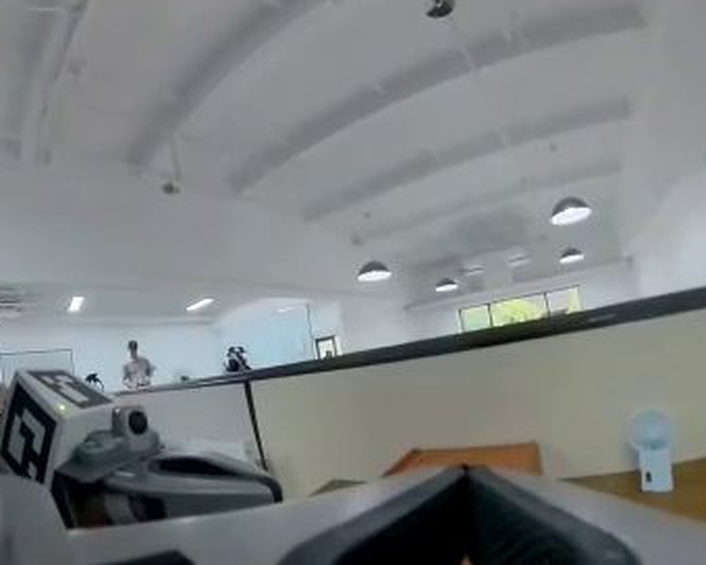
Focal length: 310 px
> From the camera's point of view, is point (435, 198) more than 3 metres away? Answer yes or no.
yes
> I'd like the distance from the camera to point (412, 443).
0.57 metres
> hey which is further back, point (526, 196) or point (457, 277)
point (457, 277)
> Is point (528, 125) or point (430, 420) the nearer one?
point (430, 420)
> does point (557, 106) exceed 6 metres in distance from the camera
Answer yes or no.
no
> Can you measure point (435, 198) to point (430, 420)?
4.69 metres
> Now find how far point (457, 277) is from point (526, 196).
1.95 metres
